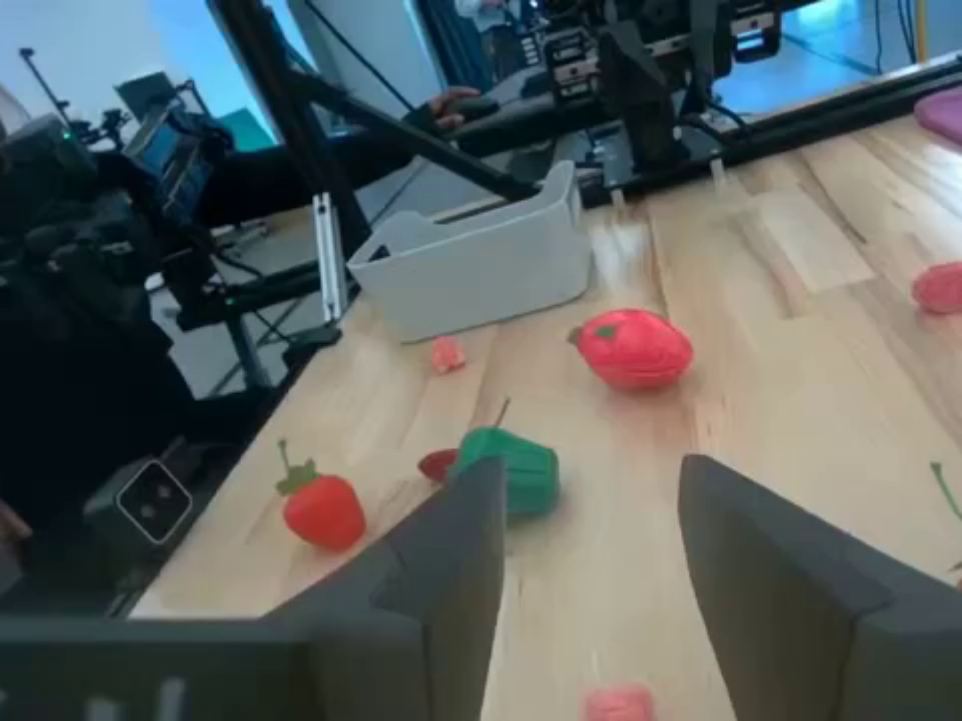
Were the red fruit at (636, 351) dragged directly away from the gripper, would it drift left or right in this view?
right
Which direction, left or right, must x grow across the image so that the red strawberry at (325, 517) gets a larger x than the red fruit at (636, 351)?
left
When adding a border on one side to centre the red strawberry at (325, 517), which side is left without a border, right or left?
right
